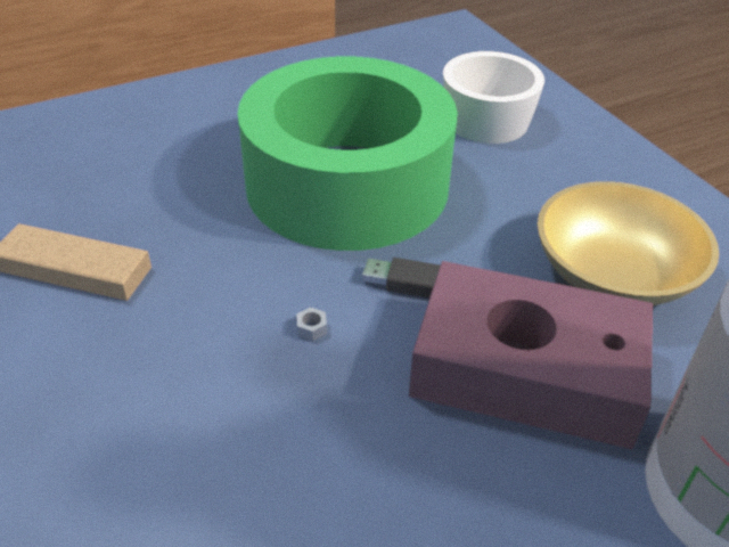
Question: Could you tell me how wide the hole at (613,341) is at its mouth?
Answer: 0.009m.

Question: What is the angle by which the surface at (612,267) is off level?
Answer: 0°.

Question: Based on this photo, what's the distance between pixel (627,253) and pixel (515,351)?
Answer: 0.115m.

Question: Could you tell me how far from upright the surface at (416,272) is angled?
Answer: 90°.

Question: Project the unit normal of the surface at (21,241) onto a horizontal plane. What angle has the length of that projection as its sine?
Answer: 0°.

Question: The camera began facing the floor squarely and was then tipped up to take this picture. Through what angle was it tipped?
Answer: 47°.

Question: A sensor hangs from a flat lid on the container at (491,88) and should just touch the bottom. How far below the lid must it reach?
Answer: 0.026m.

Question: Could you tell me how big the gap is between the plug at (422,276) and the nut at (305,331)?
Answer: 0.030m.

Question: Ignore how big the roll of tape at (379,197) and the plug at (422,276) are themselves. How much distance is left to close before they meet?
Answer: 0.014m.

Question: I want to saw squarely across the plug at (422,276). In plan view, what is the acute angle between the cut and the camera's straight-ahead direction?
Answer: 13°.

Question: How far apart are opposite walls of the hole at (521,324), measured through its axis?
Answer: 0.028m.

